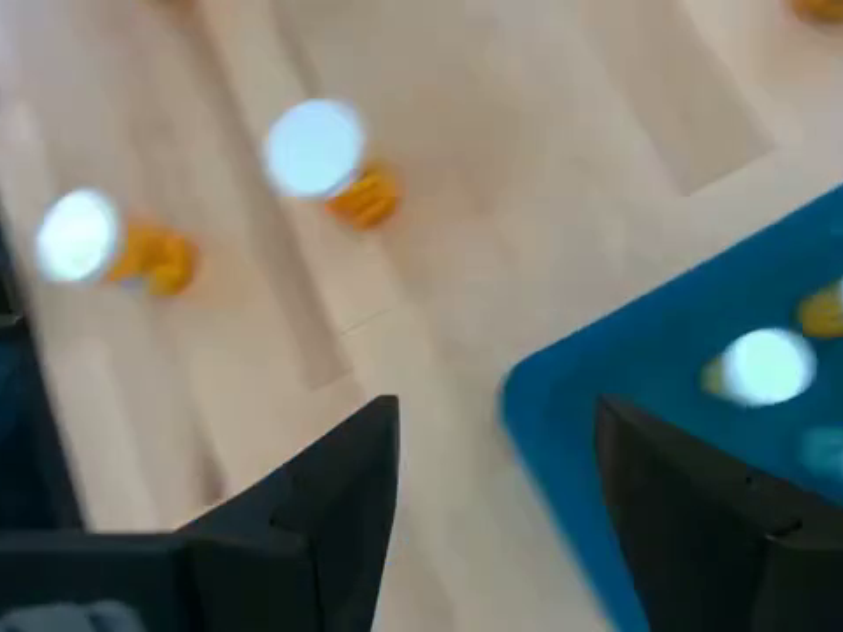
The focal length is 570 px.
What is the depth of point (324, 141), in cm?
25.0
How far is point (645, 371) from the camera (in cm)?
26.7
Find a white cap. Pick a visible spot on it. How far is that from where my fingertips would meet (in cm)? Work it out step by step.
Where the fingertips would meet: at (495, 415), depth ≈ 10.9 cm
White cap: at (315, 141), depth ≈ 25.1 cm
Forward = object depth - fingertip depth = 25.1 - 10.9 = 14.2 cm
Right of the fingertips ≈ -6.6 cm
Down from the fingertips ≈ -9.7 cm
Distance = √(forward² + right² + down²) = √(14.2² + (-6.6)² + (-9.7)²) = 18.4 cm
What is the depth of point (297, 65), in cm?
33.4
